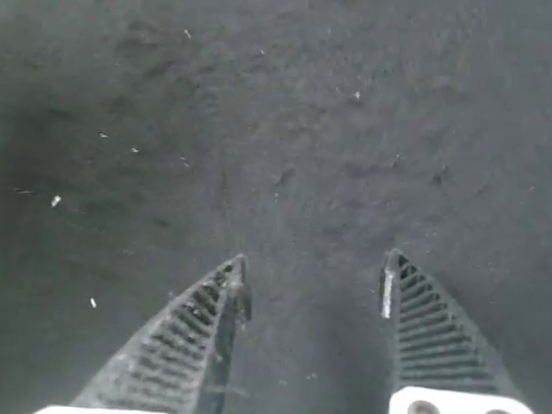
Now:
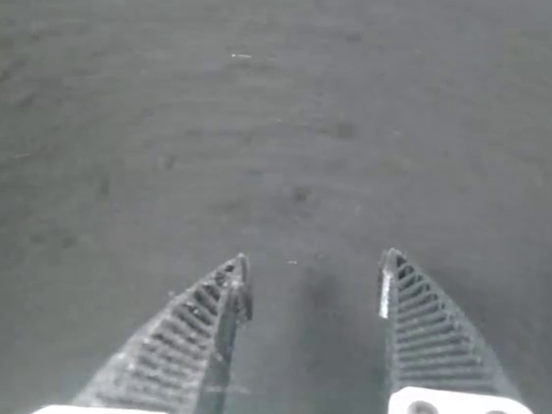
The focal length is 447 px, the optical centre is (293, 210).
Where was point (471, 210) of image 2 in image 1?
[535, 274]
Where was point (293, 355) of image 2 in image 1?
[357, 370]
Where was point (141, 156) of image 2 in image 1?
[255, 168]
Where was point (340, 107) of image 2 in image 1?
[436, 157]
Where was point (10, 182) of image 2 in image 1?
[140, 170]
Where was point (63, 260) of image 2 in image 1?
[176, 248]
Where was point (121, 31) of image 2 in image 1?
[255, 49]
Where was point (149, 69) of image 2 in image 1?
[274, 90]
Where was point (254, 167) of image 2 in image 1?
[351, 197]
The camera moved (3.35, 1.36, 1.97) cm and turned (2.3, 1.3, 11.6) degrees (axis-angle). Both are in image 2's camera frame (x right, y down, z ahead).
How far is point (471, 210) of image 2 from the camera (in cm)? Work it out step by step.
Same point in image 1: (535, 274)
Lens distortion: small
Without the rotation = (535, 274) rotated by (-2.3, -1.3, -11.6) degrees = (533, 243)
Parallax in x = 533 - 471 = 62 px
Pixels from centre = 533 - 293 = 240 px
Depth = (focal length * move right - pixels from centre * move ahead) / parallax = (447 * 3.35 - 240 * 1.97) / 62 = (1497.45 - 472.8) / 62 = 1024.65 / 62 = 16.5 cm
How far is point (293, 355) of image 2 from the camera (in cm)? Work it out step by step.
Same point in image 1: (357, 370)
Lens distortion: small
Without the rotation = (357, 370) rotated by (-2.3, -1.3, -11.6) degrees = (381, 374)
Parallax in x = 381 - 293 = 88 px
Pixels from centre = 381 - 293 = 88 px
Depth = (focal length * move right - pixels from centre * move ahead) / parallax = (447 * 3.35 - 88 * 1.97) / 88 = (1497.45 - 173.36) / 88 = 1324.09 / 88 = 15.0 cm
